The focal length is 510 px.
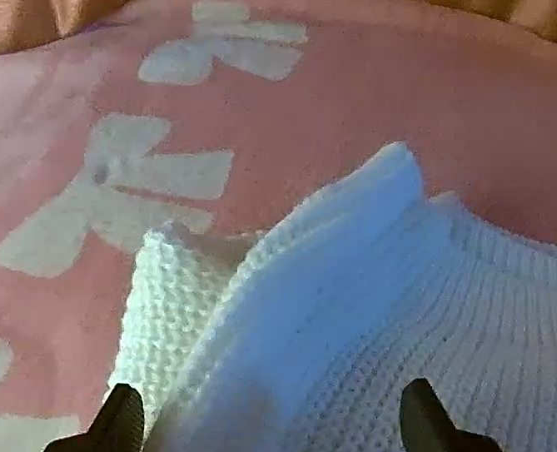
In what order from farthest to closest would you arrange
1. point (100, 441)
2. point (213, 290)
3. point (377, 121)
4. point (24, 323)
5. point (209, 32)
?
point (209, 32), point (377, 121), point (24, 323), point (213, 290), point (100, 441)

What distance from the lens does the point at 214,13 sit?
35.7 centimetres

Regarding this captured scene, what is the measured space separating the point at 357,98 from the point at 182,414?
0.232 m

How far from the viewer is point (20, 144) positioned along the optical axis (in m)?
0.269

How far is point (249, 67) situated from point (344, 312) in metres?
0.208

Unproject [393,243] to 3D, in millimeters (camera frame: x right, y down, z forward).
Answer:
(42, 6, 183)

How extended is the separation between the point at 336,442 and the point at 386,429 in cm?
1.6

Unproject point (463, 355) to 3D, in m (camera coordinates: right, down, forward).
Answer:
(0.064, 0.044, 0.164)

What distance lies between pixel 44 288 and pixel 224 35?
0.221 m

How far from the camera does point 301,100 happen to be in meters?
0.298

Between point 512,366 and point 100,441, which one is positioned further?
point 512,366

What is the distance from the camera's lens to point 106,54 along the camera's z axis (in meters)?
0.327

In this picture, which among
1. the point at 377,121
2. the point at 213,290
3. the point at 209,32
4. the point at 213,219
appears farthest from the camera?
the point at 209,32

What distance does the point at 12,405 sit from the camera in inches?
6.62

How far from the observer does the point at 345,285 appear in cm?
16.4

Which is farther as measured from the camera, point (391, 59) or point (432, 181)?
point (391, 59)

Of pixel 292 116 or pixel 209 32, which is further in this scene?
pixel 209 32

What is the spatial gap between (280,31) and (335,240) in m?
0.236

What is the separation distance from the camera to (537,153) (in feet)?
0.900

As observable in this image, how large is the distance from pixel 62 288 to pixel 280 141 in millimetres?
136

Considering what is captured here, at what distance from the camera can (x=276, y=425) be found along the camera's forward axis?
0.432 feet

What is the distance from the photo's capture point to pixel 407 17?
35.3cm

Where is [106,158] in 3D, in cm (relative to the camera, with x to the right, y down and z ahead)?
(-9.1, -3.7, 26.2)
